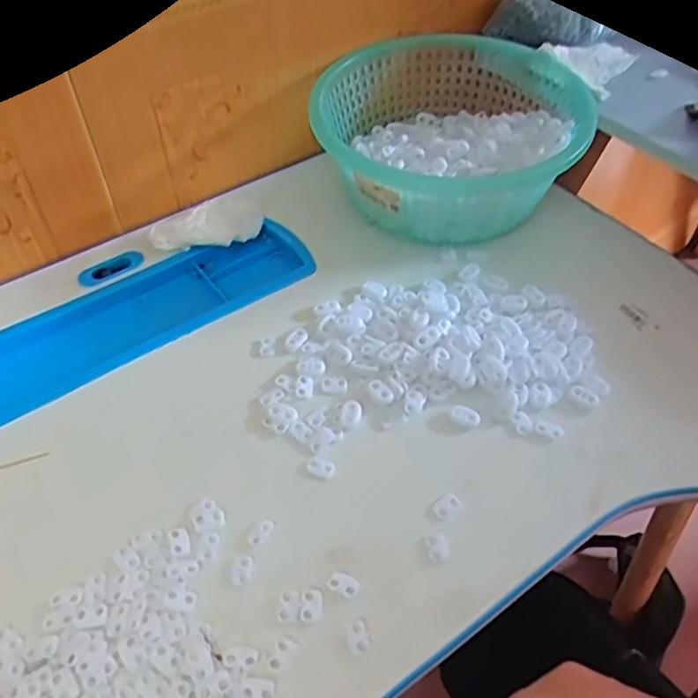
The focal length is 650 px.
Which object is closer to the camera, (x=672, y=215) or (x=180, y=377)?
(x=180, y=377)

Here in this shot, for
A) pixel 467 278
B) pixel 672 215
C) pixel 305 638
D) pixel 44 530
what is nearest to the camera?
pixel 305 638

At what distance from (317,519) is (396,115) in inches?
17.12

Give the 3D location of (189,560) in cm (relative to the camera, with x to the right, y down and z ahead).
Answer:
(-9.5, 12.7, 39.1)

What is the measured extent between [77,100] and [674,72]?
0.536 meters

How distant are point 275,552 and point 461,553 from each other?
0.112 m

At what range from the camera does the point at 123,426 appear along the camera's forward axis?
455 mm

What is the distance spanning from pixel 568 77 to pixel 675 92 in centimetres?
10.9

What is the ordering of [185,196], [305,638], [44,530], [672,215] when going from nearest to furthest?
[305,638], [44,530], [185,196], [672,215]

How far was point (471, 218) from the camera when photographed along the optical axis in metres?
0.531

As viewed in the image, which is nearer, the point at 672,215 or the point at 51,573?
the point at 51,573

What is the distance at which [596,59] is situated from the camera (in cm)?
65.8

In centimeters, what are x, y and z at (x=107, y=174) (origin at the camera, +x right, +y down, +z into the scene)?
(-20.1, -14.5, 54.6)

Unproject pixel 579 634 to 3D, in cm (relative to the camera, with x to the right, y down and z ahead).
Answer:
(18.6, 23.0, 52.6)

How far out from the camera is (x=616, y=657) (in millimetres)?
521

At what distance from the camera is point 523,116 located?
61.6 cm

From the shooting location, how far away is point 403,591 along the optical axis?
14.88 inches

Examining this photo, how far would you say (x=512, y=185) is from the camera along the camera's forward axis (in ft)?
1.696

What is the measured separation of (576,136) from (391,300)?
8.28 inches

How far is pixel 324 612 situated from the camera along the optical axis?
1.212 feet

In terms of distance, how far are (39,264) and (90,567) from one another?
0.287 m

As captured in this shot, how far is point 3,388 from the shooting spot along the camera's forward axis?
1.623 ft

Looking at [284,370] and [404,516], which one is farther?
[284,370]
